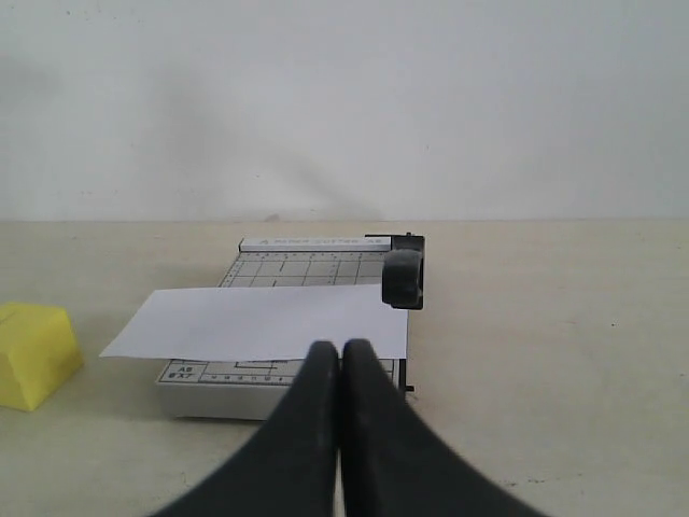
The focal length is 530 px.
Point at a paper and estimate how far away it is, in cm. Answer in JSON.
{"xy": [213, 323], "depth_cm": 45.4}
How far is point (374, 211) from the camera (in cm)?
71.3
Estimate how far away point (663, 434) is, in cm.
36.3
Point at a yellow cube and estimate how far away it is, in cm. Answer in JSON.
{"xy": [39, 350], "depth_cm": 43.1}
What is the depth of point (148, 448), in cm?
38.9
